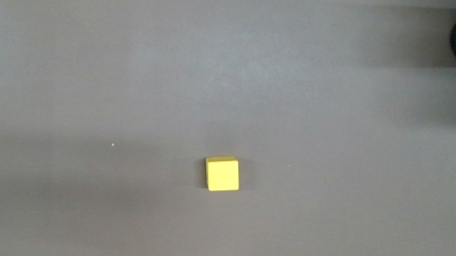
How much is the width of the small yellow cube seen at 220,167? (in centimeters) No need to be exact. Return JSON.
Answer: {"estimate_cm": 5}
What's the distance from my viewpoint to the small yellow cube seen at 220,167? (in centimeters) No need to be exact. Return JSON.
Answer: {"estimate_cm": 60}
